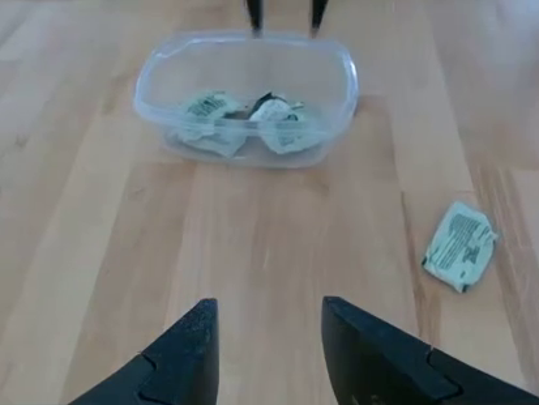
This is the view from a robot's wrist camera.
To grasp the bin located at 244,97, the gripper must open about 9.8 cm.
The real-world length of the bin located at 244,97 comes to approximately 14.4 cm.
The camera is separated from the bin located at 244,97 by 33.3 cm.
